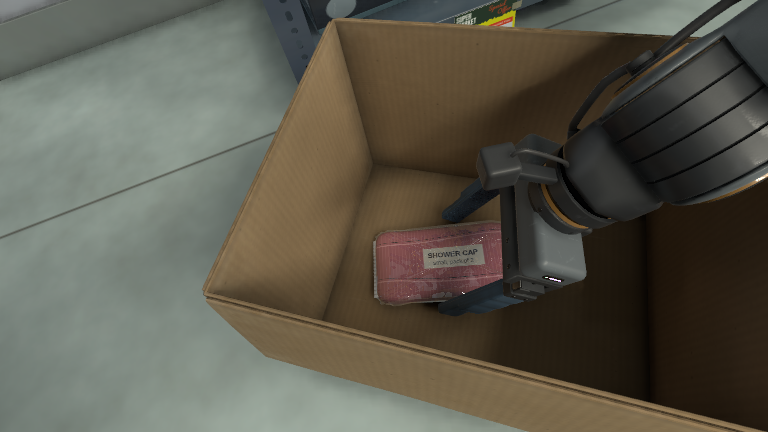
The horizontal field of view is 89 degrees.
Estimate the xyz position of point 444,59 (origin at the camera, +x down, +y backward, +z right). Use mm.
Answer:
(-152, -384, 59)

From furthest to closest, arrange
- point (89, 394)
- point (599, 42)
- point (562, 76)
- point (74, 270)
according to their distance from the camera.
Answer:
1. point (74, 270)
2. point (89, 394)
3. point (562, 76)
4. point (599, 42)

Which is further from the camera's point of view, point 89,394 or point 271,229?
point 89,394

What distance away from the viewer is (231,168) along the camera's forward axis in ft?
2.04

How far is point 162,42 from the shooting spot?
0.80 meters

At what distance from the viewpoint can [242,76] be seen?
72.1 cm

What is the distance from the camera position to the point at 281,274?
1.186 feet

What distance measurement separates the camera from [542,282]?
325 millimetres

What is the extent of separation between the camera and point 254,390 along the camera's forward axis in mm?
462

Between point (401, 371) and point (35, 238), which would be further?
point (35, 238)

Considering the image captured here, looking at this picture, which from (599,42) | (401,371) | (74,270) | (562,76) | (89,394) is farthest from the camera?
(74,270)

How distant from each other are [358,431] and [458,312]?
16.8 cm

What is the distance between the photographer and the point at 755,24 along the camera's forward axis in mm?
196

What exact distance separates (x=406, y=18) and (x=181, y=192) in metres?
0.44

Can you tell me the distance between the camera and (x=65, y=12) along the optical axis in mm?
758

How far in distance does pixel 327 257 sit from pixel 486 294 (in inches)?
7.57

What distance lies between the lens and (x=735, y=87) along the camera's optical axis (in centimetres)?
20.3

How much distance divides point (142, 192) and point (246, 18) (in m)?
0.42

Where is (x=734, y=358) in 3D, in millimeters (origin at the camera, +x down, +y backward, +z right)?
(105, -291, 258)

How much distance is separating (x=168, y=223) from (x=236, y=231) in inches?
14.79

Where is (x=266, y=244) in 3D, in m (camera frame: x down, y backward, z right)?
(0.024, -0.326, -0.097)

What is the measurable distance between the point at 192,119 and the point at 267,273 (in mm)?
474

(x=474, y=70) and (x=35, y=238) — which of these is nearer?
(x=474, y=70)
